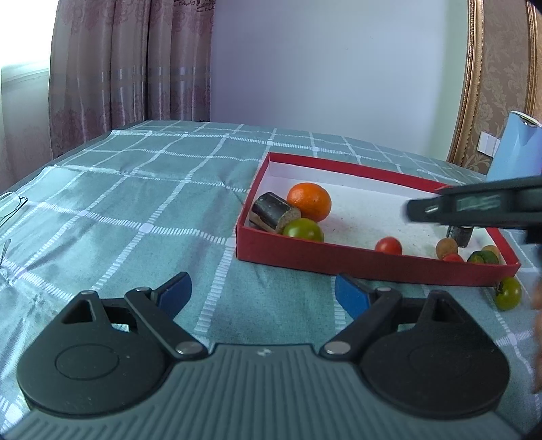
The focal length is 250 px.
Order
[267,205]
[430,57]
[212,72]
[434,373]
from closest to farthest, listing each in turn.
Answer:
[434,373], [267,205], [430,57], [212,72]

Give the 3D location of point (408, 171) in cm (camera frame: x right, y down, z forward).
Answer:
(29.3, -8.9, 44.9)

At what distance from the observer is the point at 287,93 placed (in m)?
1.080

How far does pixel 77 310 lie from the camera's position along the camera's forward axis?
7.2 centimetres

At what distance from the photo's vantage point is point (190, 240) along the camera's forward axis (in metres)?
0.212

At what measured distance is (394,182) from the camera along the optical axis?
32.7cm

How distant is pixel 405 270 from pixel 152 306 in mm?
182

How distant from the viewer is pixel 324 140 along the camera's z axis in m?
0.568

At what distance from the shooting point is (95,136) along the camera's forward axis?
71.8 cm

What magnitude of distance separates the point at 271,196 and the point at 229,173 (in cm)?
13.8

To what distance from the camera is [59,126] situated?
54.5cm

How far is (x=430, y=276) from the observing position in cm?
17.7

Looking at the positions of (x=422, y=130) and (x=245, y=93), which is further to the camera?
(x=245, y=93)

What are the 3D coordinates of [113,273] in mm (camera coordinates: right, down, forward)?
(-117, 46, 168)

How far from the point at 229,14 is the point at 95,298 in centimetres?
135.5

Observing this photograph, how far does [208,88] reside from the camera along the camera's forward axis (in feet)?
3.896

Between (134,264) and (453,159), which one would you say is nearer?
(134,264)

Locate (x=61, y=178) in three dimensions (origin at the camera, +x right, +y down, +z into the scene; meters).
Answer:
(-0.313, -0.056, 0.295)

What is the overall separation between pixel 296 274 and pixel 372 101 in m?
1.038

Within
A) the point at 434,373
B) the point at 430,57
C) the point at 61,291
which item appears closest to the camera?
the point at 434,373

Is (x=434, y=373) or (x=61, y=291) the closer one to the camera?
(x=434, y=373)

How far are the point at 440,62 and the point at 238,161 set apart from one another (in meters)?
1.041

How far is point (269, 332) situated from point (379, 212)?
210 millimetres
